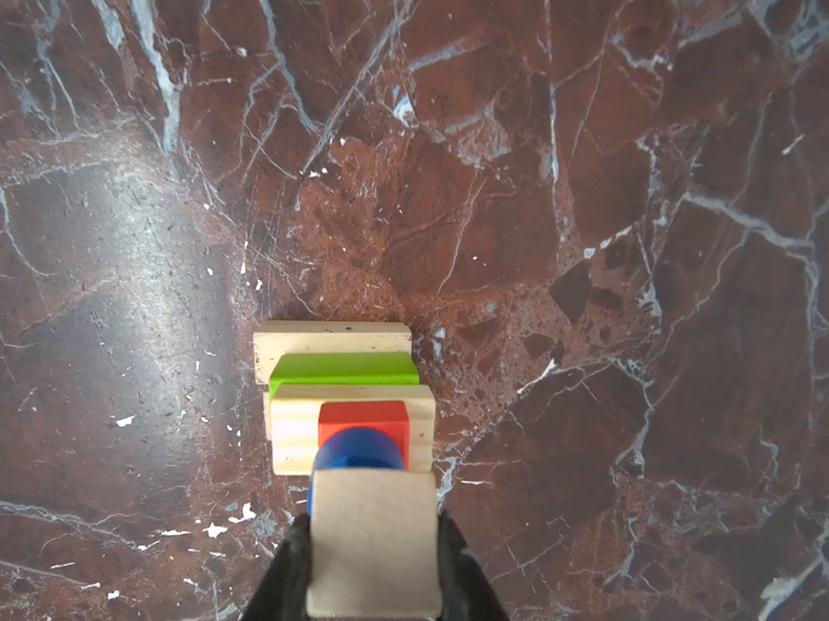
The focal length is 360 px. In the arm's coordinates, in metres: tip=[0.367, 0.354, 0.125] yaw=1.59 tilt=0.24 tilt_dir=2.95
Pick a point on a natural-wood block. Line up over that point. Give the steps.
Natural-wood block: pixel (296, 403)
Spot straight below the gripper: (363, 528)
Error right in the image ≈ -0.022 m
Error up in the image ≈ 0.014 m
Image right, in the arm's axes = (cos(yaw), sin(yaw)) = (cos(1.59), sin(1.59)) = (-0.019, 1.000)
Image up, in the arm's axes = (-sin(yaw), cos(yaw)) = (-1.000, -0.019)
Move = error right × image right + error up × image up = -0.022 × (-0.019, 1.000) + 0.014 × (-1.000, -0.019) = (-0.014, -0.022) m
Target = tip + move = (0.367, 0.354) + (-0.014, -0.022) = (0.353, 0.332) m
Length of the move = √((-0.014)² + (-0.022)²) = 0.026 m
Lined up already (within 0.02 m)? 0.026 ≥ 0.02, so no
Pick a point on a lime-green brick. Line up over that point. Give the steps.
Lime-green brick: pixel (300, 367)
Spot straight below the gripper: (363, 528)
Error right in the image ≈ -0.023 m
Error up in the image ≈ 0.017 m
Image right, in the arm's axes = (cos(yaw), sin(yaw)) = (cos(1.59), sin(1.59)) = (-0.019, 1.000)
Image up, in the arm's axes = (-sin(yaw), cos(yaw)) = (-1.000, -0.019)
Move = error right × image right + error up × image up = -0.023 × (-0.019, 1.000) + 0.017 × (-1.000, -0.019) = (-0.017, -0.023) m
Target = tip + move = (0.367, 0.354) + (-0.017, -0.023) = (0.350, 0.331) m
Length of the move = √((-0.017)² + (-0.023)²) = 0.029 m
Lined up already (within 0.02 m)? 0.029 ≥ 0.02, so no
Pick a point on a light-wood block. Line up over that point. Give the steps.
Light-wood block: pixel (375, 507)
Spot straight below the gripper: (363, 528)
Error right in the image ≈ 0.003 m
Error up in the image ≈ 0.011 m
Image right, in the arm's axes = (cos(yaw), sin(yaw)) = (cos(1.59), sin(1.59)) = (-0.019, 1.000)
Image up, in the arm's axes = (-sin(yaw), cos(yaw)) = (-1.000, -0.019)
Move = error right × image right + error up × image up = 0.003 × (-0.019, 1.000) + 0.011 × (-1.000, -0.019) = (-0.011, 0.003) m
Target = tip + move = (0.367, 0.354) + (-0.011, 0.003) = (0.356, 0.357) m
Length of the move = √((-0.011)² + 0.003²) = 0.011 m
Lined up already (within 0.02 m)? 0.011 < 0.02, so yes
